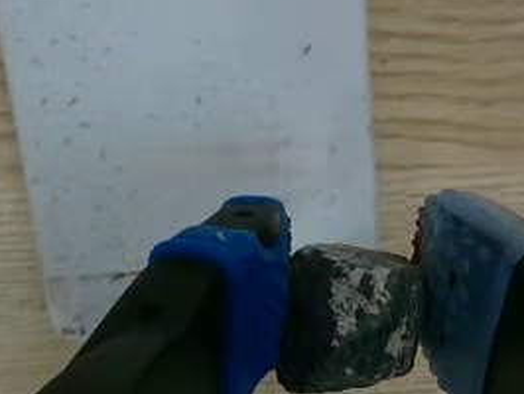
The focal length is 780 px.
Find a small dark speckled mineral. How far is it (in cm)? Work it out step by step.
Position in the image: (351, 337)
Opposite edges: (342, 388), (360, 250)
Size in the image = sqrt((360 - 342)^2 + (388 - 250)^2) = 139 px
Real size ≈ 2.3 cm
Depth = focal length * real size / size in the image = 780 * 2.3 / 139 = 12.9 cm
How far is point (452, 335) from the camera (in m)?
0.126
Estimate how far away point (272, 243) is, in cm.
12.3
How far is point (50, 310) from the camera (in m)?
0.140
